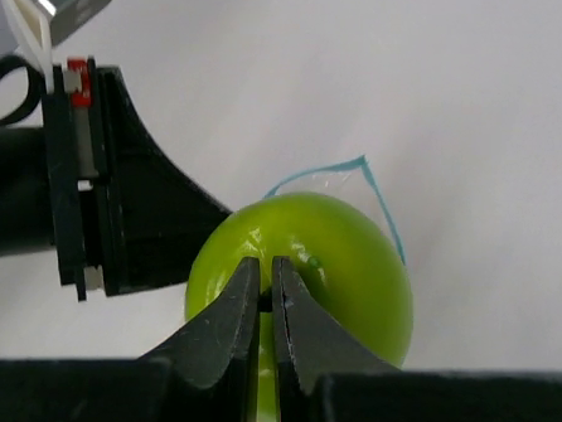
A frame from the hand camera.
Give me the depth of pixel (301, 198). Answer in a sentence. The range from the camera to pixel (301, 198) is 16.3 centimetres.
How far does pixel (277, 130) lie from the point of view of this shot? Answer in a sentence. The range from the camera to pixel (277, 130) is 44.2 centimetres.
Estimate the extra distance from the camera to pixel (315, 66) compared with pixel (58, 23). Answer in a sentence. Measured from the camera, pixel (315, 66) sits behind pixel (58, 23) by 25.4 centimetres.
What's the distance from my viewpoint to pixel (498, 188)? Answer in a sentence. From the look of it, pixel (498, 188) is 35.6 centimetres from the camera.
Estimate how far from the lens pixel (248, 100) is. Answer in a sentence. The camera is separated from pixel (248, 100) by 46.9 centimetres.
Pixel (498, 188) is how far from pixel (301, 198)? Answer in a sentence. Measured in 3D, the distance from pixel (301, 198) to pixel (498, 188) is 24.6 centimetres.
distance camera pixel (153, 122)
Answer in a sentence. Pixel (153, 122) appears at a camera distance of 49.6 centimetres.
